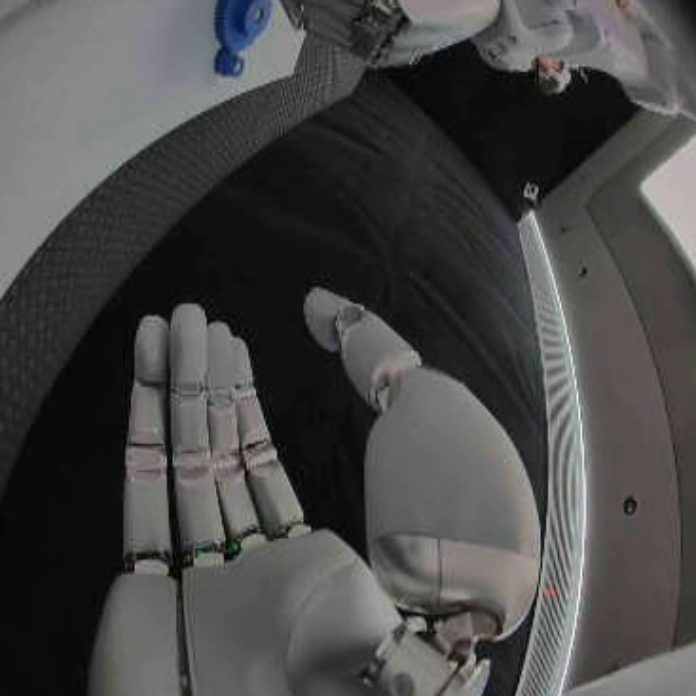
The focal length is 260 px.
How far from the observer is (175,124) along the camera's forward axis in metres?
0.15

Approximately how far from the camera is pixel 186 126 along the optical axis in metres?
0.17

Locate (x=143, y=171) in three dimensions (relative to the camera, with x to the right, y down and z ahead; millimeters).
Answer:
(-159, -123, 146)

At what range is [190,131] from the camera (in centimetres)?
17.7

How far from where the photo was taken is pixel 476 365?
1.17m

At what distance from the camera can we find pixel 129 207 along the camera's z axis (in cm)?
15.1

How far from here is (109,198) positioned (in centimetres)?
12.3

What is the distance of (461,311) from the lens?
1234mm

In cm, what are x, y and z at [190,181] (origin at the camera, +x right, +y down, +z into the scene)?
(-16.2, -15.1, 22.0)

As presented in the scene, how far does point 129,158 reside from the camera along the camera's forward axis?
12.5 centimetres

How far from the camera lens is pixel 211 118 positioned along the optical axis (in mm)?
193

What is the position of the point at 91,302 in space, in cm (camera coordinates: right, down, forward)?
(-21.9, -4.0, 14.7)
